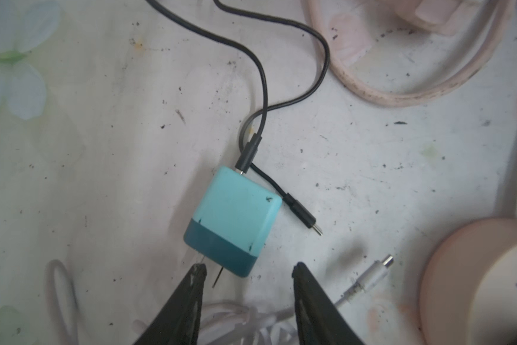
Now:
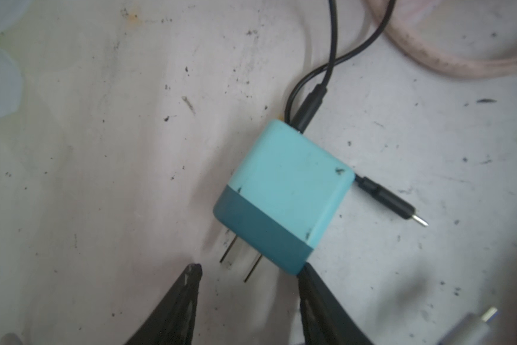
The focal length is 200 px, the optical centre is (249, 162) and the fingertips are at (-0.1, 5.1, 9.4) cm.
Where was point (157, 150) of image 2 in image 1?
[154, 150]
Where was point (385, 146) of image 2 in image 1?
[327, 153]
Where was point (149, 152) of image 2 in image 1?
[147, 153]
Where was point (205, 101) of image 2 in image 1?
[194, 114]
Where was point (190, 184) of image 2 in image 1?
[180, 179]
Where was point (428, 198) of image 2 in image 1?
[357, 193]
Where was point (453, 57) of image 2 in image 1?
[374, 91]
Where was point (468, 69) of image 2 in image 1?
[384, 100]
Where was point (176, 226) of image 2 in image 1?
[168, 211]
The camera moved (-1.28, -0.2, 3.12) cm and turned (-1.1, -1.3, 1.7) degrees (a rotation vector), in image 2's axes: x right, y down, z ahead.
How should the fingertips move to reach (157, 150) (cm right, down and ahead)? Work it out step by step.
Same point in image 1: (154, 150)
Lens distortion: small
With the camera's turn undone = (154, 150) rotated by (1.1, 1.3, -1.7) degrees = (159, 149)
Shift in x = 159 - 157 = 2 px, too small to triangulate
Depth ~ 10.9 cm
Right of the camera = (x - centre x) * depth / focal length = (157 - 249) * 10.9 / 200 = -5.0 cm
Down from the camera = (y - centre y) * depth / focal length = (150 - 162) * 10.9 / 200 = -0.7 cm
From the fingertips = (right, down, depth) - fingertips = (-5.0, -0.7, 10.9) - (-0.1, 5.1, 9.4) = (-4.9, -5.8, 1.5) cm
Between the fingers? no
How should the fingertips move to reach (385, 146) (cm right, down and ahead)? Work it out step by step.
Same point in image 1: (327, 153)
Lens distortion: small
With the camera's turn undone = (327, 153) rotated by (1.1, 1.3, -1.7) degrees = (332, 147)
Shift in x = 332 - 385 = -53 px
Pixels from centre = 332 - 249 = 83 px
Depth = (focal length * move right - pixels from centre * move ahead) / shift = (200 * (-1.28) - 83 * 3.12) / (-53) = (-256 - 258.96) / (-53) = -514.96 / (-53) = 9.7 cm
Right of the camera = (x - centre x) * depth / focal length = (385 - 249) * 9.7 / 200 = 6.6 cm
Down from the camera = (y - centre y) * depth / focal length = (146 - 162) * 9.7 / 200 = -0.8 cm
From the fingertips = (right, down, depth) - fingertips = (6.6, -0.8, 9.7) - (-0.1, 5.1, 9.4) = (6.7, -5.9, 0.3) cm
Between the fingers? no
